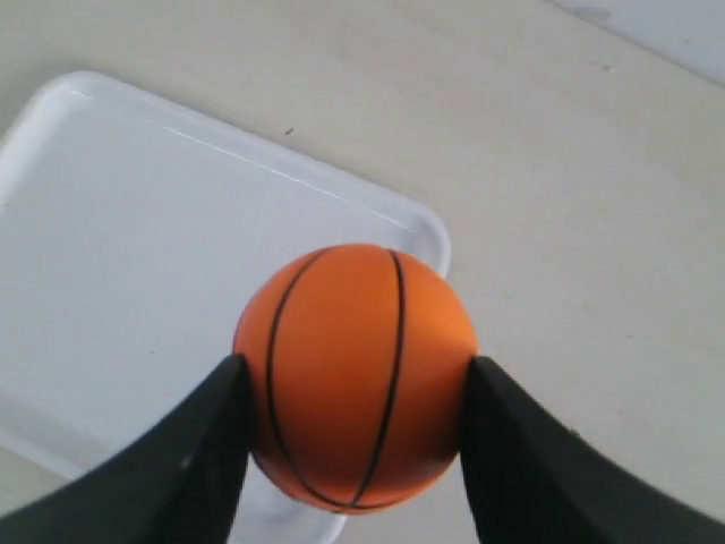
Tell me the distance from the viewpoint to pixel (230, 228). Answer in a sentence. The distance from the camera to pixel (230, 228) comes out to 30.8 cm.
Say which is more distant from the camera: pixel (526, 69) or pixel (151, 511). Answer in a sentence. In terms of distance to the camera, between pixel (526, 69) and pixel (151, 511) the larger belongs to pixel (526, 69).
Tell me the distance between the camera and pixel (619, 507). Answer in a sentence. The camera sees pixel (619, 507) at a depth of 6.7 cm.
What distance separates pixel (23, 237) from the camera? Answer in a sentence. Pixel (23, 237) sits 30.5 cm from the camera.
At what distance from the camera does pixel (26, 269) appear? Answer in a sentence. Relative to the camera, pixel (26, 269) sits at a depth of 30.0 cm.
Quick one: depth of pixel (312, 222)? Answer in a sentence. From the lens, pixel (312, 222) is about 30.9 cm away.
